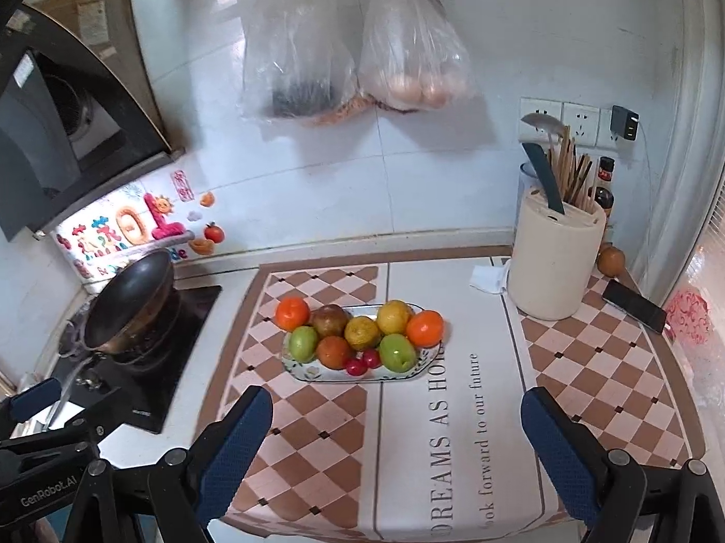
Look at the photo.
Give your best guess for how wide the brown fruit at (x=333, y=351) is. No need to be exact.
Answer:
0.05 m
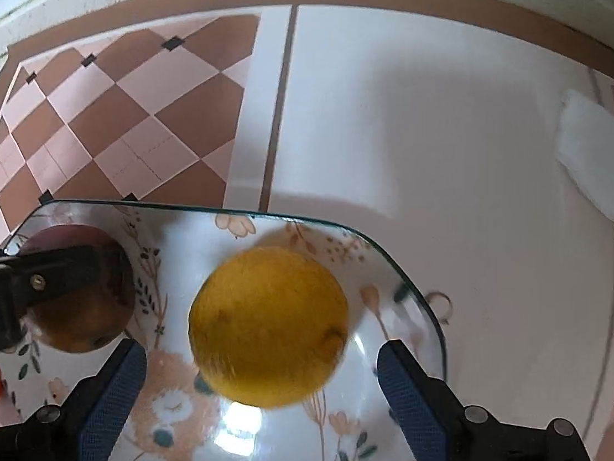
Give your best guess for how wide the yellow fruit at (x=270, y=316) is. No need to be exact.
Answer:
0.05 m
